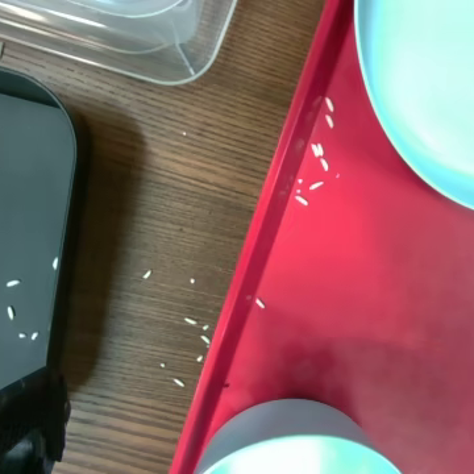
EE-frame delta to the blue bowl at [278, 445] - 0.00 m right, 0.09 m down, 0.06 m forward.
